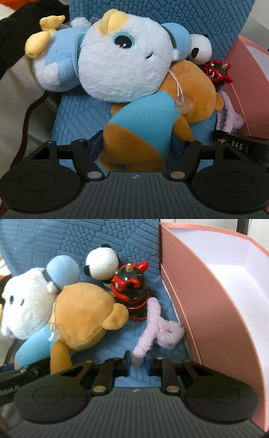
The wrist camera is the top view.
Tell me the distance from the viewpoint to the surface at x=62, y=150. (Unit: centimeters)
9 cm
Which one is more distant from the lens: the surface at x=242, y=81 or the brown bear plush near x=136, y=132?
the surface at x=242, y=81
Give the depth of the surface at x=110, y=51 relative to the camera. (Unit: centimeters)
12 cm
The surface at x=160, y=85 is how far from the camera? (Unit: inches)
6 in
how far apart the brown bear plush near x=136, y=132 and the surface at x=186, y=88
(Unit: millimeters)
80 mm
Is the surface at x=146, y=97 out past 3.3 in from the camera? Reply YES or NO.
YES
